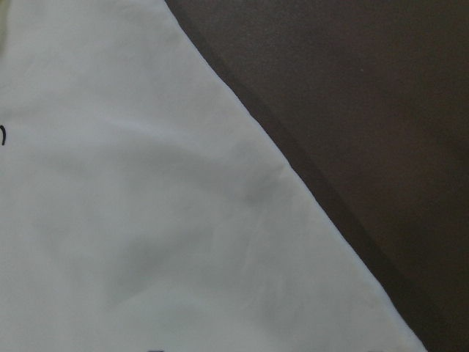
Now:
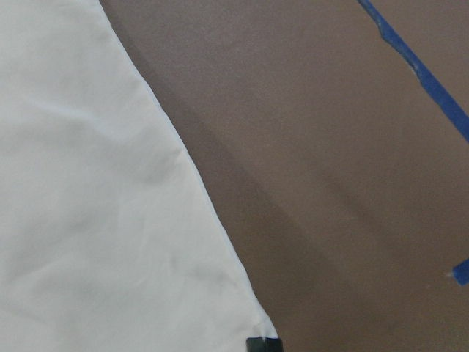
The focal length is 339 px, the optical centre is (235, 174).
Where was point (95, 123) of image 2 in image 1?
[178, 139]
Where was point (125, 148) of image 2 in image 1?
[215, 164]
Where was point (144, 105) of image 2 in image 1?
[230, 113]
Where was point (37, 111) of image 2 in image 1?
[115, 131]
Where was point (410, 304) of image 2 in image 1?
out of view
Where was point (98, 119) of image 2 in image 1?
[181, 134]
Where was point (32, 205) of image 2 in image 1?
[125, 233]
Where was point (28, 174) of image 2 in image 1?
[116, 200]
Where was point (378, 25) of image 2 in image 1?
out of view
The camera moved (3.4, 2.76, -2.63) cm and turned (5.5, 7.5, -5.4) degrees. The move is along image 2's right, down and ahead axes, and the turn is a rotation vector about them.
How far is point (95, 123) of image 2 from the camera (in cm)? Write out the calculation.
In image 1: (178, 139)
Lens distortion: small
With the camera's turn undone = (178, 139) rotated by (-5.5, -7.5, 5.4) degrees = (134, 164)
Disparity in y = 164 - 123 = 41 px
Pixels from centre = 164 - 174 = -10 px
Depth = (focal length * move down - pixels from centre * move ahead) / disparity = (339 * 2.76 - (-10) * (-2.63)) / 41 = (935.64 - 26.3) / 41 = 909.34 / 41 = 22.2 cm
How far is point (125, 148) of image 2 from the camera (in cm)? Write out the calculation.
In image 1: (215, 164)
Lens distortion: small
With the camera's turn undone = (215, 164) rotated by (-5.5, -7.5, 5.4) degrees = (169, 193)
Disparity in y = 193 - 148 = 45 px
Pixels from centre = 193 - 174 = 19 px
Depth = (focal length * move down - pixels from centre * move ahead) / disparity = (339 * 2.76 - 19 * (-2.63)) / 45 = (935.64 - (-49.97)) / 45 = 985.61 / 45 = 21.9 cm
